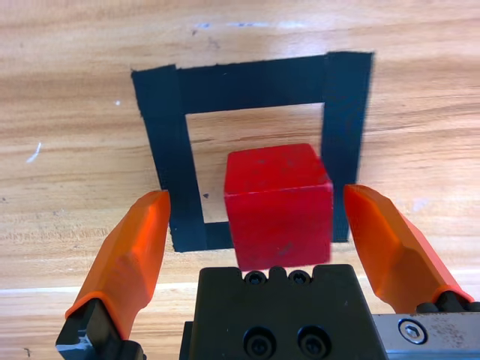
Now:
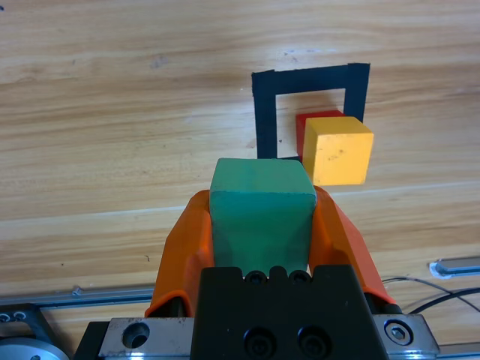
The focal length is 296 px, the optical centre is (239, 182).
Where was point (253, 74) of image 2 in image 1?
[134, 74]
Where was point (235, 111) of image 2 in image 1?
[115, 143]
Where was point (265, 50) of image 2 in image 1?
[149, 24]
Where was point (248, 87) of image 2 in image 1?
[129, 99]
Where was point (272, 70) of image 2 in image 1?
[171, 65]
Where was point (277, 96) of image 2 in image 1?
[187, 117]
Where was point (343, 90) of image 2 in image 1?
[320, 106]
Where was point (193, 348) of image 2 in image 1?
on the gripper
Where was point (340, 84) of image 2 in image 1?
[313, 94]
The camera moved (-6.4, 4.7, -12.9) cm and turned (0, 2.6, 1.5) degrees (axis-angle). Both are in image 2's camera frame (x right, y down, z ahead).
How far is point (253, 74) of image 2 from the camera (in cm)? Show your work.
In image 1: (134, 74)
Lens distortion: small
Corrected for the turn = (134, 74) rotated by (0, -2.6, -1.5) degrees = (116, 75)
Disparity in x = 116 - 253 = -137 px
Pixels from centre = 116 - 239 = -123 px
Depth = (focal length * move right - pixels from centre * move ahead) / disparity = (296 * (-6.4) - (-123) * (-12.9)) / (-137) = (-1894.4 - 1586.7) / (-137) = -3481.1 / (-137) = 25.4 cm
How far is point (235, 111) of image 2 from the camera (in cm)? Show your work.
In image 1: (115, 143)
Lens distortion: small
Corrected for the turn = (115, 143) rotated by (0, -2.6, -1.5) degrees = (98, 146)
Disparity in x = 98 - 235 = -137 px
Pixels from centre = 98 - 239 = -141 px
Depth = (focal length * move right - pixels from centre * move ahead) / disparity = (296 * (-6.4) - (-141) * (-12.9)) / (-137) = (-1894.4 - 1818.9) / (-137) = -3713.3 / (-137) = 27.1 cm
